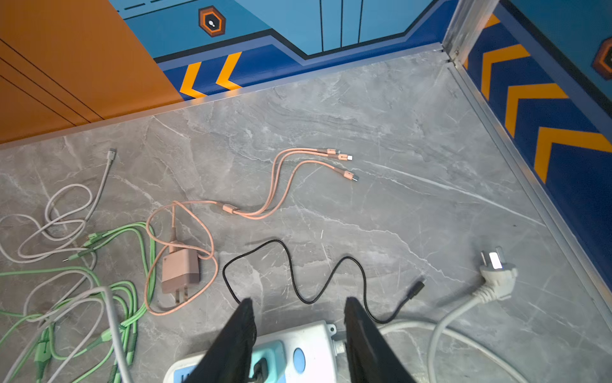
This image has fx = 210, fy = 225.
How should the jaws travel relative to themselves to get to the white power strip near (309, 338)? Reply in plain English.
Head 0.4 inches right, 6.0 inches down and 3.0 inches forward.
